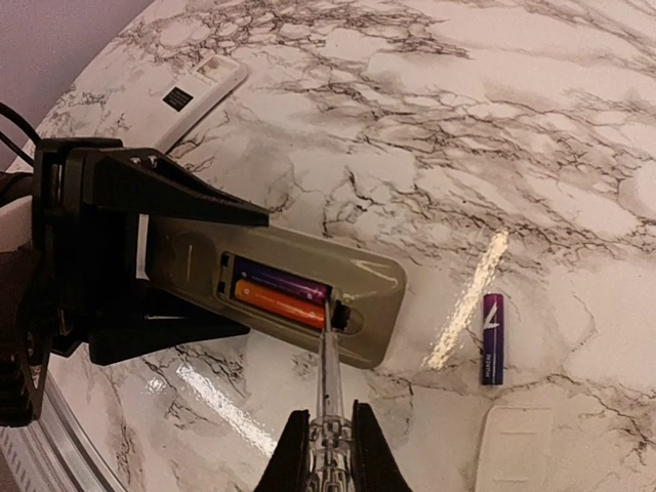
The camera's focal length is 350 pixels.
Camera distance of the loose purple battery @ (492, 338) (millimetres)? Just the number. 145
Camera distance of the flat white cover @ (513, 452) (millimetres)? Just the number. 126
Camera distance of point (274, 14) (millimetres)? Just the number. 316
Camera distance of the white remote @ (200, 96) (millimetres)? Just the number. 259
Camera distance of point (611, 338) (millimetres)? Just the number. 131
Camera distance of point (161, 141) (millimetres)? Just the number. 255
